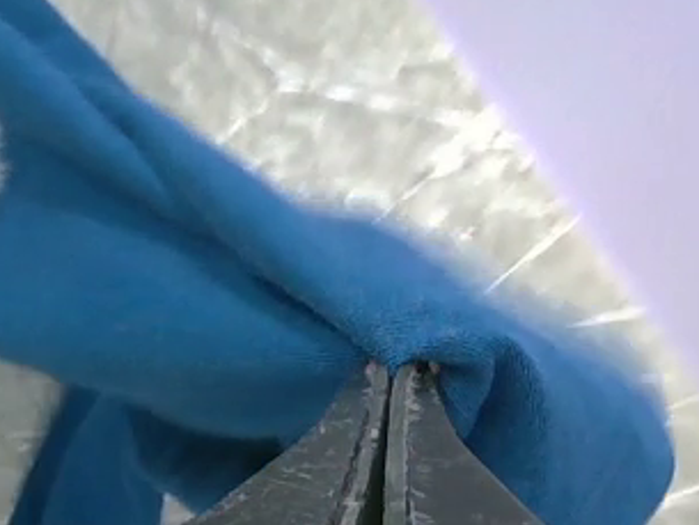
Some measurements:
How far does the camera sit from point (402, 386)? Close to 12.9 cm.
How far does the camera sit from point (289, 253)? Close to 16.9 cm.
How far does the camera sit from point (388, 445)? Close to 10.5 cm.
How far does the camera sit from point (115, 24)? Close to 74.1 cm.
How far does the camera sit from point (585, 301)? Close to 70.6 cm.
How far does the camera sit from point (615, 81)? Close to 64.8 cm.
